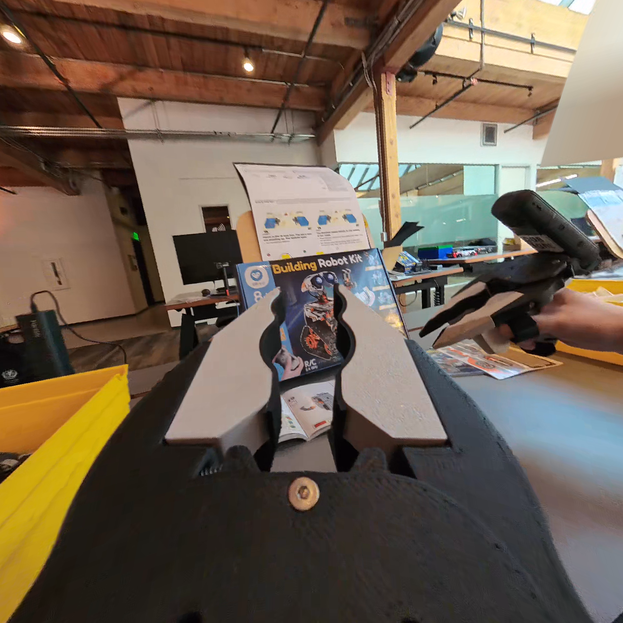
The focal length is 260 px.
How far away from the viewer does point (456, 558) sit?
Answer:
1.7 in
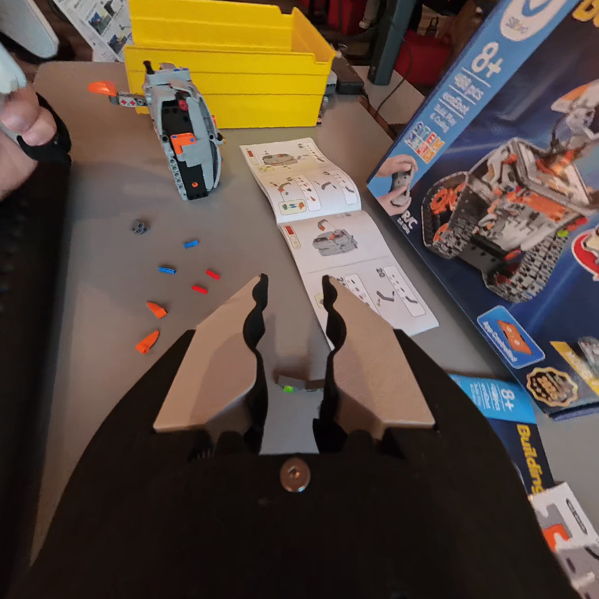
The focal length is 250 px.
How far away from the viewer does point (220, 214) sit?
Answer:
12.7 in
